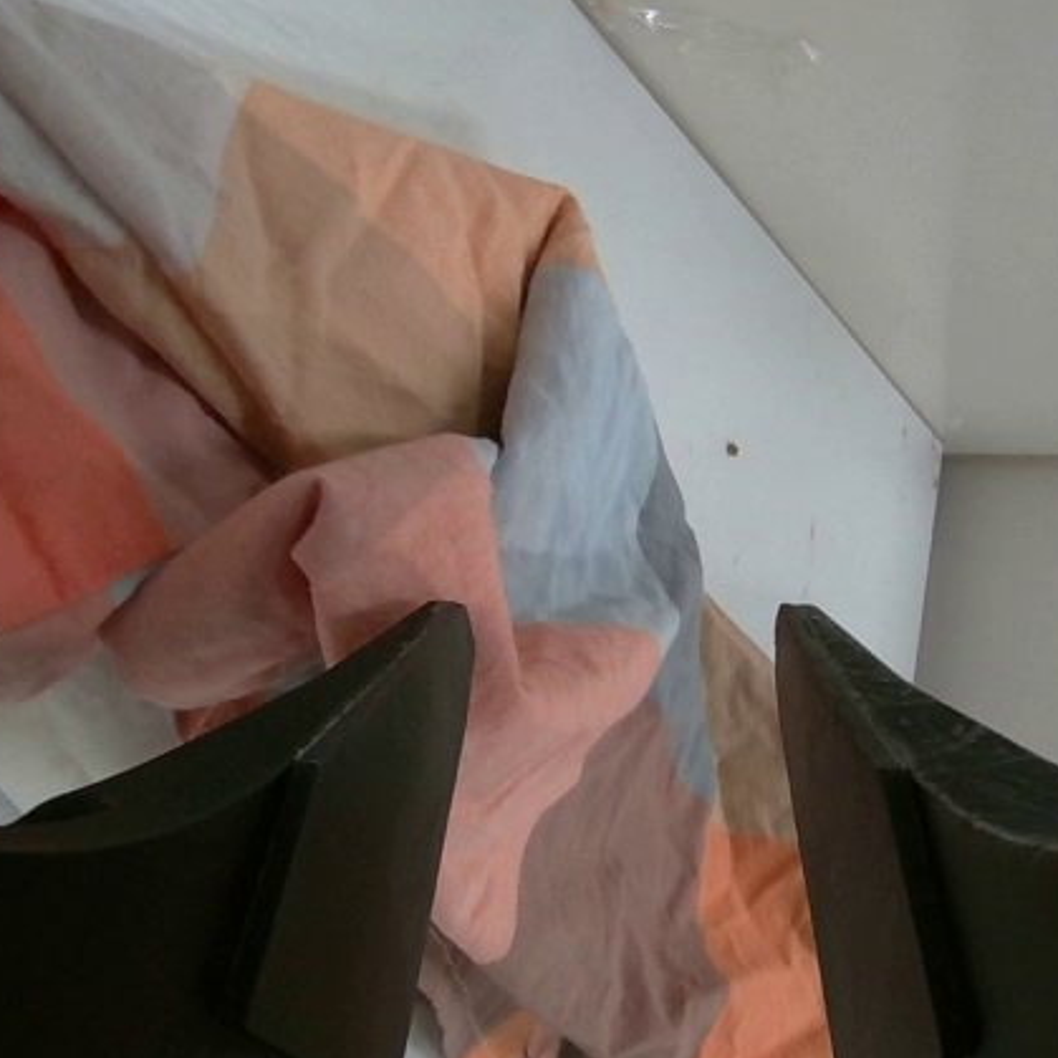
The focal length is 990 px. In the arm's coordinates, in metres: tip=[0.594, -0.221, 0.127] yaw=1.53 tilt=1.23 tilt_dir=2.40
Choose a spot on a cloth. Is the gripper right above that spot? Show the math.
Cloth: pixel (349, 326)
Going straight down, the gripper lands at: (172, 575)
Error right in the image ≈ 0.019 m
Error up in the image ≈ 0.050 m
Image right, in the arm's axes = (cos(yaw), sin(yaw)) = (cos(1.53), sin(1.53)) = (0.041, 0.999)
Image up, in the arm's axes = (-sin(yaw), cos(yaw)) = (-0.999, 0.041)
Move = error right × image right + error up × image up = 0.019 × (0.041, 0.999) + 0.050 × (-0.999, 0.041) = (-0.049, 0.021) m
New position = tip + move = (0.594, -0.221) + (-0.049, 0.021) = (0.545, -0.200) m
Distance to move = √((-0.049)² + 0.021²) = 0.053 m
Lined up (within 0.02 m)? 0.053 ≥ 0.02, so no
